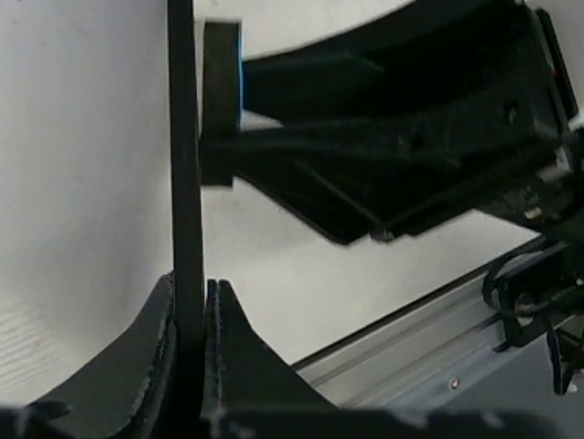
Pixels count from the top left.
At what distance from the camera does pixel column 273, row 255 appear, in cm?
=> about 42.4 cm
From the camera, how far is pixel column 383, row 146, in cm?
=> about 22.6 cm
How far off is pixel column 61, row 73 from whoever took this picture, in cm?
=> about 33.5 cm
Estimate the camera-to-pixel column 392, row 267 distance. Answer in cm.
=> about 49.1 cm
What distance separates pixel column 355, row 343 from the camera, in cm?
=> about 47.0 cm
